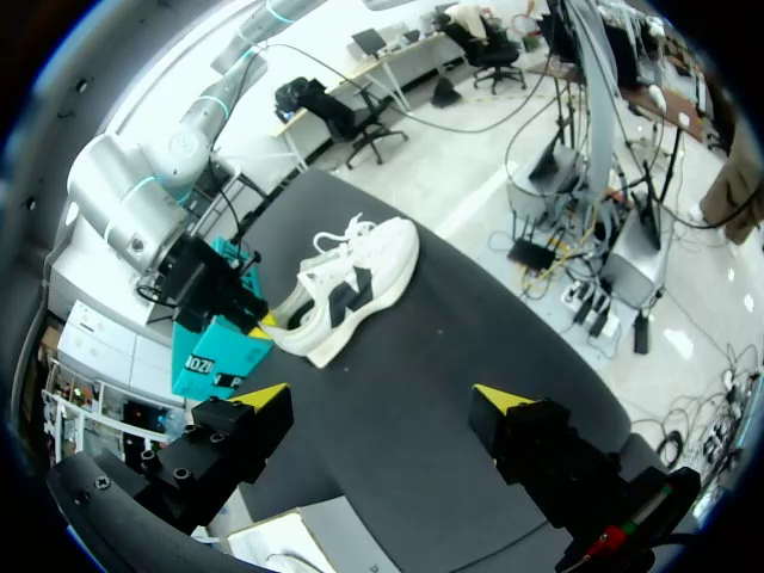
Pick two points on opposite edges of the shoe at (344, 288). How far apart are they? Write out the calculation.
Actual span: about 25.1 cm
Edge pixels: (303, 355), (386, 220)
Span in the image = sqrt((386 - 303)^2 + (355 - 220)^2) = 158 px
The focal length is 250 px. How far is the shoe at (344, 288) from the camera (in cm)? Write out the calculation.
Depth = focal length * actual span / span in the image = 250 * 25.1 / 158 = 39.7 cm
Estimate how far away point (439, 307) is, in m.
0.38
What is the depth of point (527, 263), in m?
0.95
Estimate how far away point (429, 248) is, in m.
0.43
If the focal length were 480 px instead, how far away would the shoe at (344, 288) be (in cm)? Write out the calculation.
Depth = focal length * actual span / span in the image = 480 * 25.1 / 158 = 76.3 cm
